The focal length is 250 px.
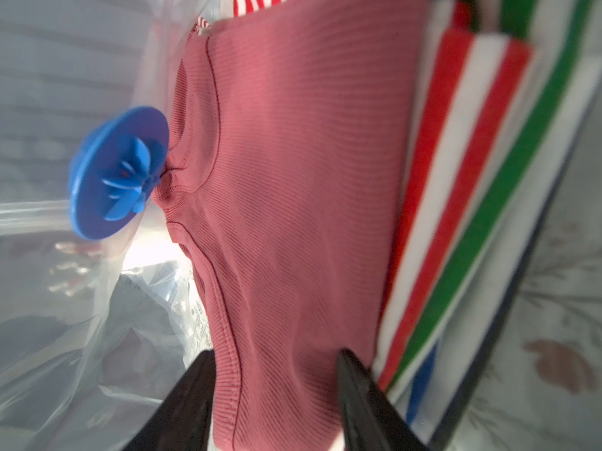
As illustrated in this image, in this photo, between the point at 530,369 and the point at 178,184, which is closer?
the point at 530,369

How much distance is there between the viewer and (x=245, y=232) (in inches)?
5.07

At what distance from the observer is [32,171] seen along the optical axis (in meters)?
0.401

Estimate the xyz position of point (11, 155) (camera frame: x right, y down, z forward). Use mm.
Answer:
(-461, -104, 360)

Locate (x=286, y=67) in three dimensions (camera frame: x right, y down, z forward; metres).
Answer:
(-0.006, -0.052, 0.087)

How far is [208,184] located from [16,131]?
0.408 metres

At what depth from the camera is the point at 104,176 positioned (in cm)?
8.7

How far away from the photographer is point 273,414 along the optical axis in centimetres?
11.1

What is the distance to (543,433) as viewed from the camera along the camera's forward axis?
7.1 cm

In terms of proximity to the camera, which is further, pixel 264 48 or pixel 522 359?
pixel 264 48

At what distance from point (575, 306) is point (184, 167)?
7.79 inches

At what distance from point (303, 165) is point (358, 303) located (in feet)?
0.164

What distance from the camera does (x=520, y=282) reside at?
0.070m

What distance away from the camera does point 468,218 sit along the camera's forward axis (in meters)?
0.065

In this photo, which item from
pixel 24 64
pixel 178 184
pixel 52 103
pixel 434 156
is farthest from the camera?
pixel 52 103

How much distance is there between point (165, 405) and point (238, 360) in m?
0.065

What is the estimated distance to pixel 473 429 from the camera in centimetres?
8.4

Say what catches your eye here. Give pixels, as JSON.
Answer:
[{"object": "round blue valve cap", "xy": [116, 176]}]
